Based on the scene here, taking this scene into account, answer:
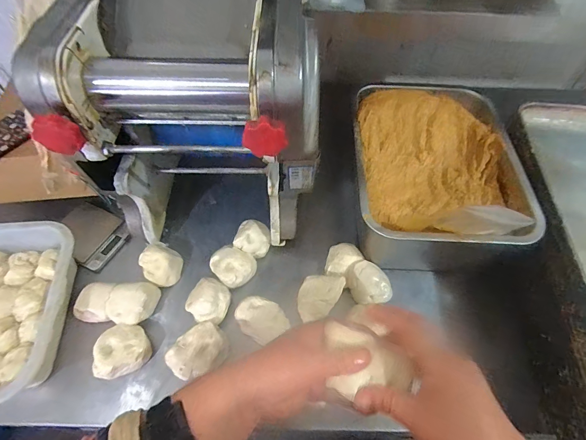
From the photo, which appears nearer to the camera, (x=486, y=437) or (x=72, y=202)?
(x=486, y=437)

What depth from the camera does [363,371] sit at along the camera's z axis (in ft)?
0.945

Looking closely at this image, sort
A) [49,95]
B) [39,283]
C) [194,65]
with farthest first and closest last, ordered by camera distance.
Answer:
[39,283] → [194,65] → [49,95]

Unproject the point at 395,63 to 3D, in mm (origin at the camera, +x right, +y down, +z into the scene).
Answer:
(266, -406, 879)

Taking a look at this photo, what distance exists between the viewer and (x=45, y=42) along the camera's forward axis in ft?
1.094

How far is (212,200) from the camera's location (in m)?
0.685

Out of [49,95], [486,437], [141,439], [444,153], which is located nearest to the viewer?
[486,437]

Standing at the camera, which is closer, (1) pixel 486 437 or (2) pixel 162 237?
(1) pixel 486 437

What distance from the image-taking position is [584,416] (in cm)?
40.5

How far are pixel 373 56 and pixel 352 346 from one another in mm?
776

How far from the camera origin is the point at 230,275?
549 mm

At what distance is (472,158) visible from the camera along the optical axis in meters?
0.593

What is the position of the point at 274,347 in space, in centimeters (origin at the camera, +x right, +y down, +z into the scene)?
(-1.7, 11.5, 30.6)

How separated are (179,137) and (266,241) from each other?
22.7 cm

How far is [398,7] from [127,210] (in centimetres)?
58.2

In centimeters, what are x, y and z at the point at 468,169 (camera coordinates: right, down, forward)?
(30.3, -8.8, 58.6)

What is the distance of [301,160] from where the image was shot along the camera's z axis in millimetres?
410

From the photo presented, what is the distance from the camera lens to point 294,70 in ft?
1.096

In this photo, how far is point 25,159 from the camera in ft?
2.091

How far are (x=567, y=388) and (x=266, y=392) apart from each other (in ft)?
1.345

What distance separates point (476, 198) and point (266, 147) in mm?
395

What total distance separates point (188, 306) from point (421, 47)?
82.9cm

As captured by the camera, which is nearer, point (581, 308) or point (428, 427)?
point (428, 427)
